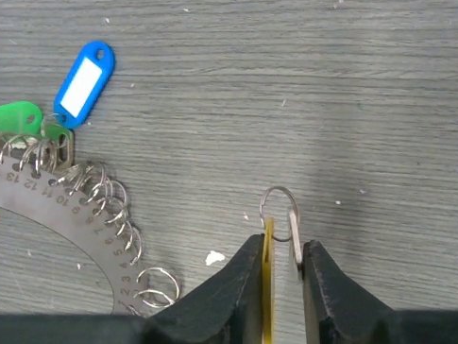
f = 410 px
[INFO] the blue tag located at 89,74 estimated length: 4.8 centimetres
[INFO] 3D dist the yellow tag located at 267,260 to the blue tag located at 89,74: 14.4 centimetres
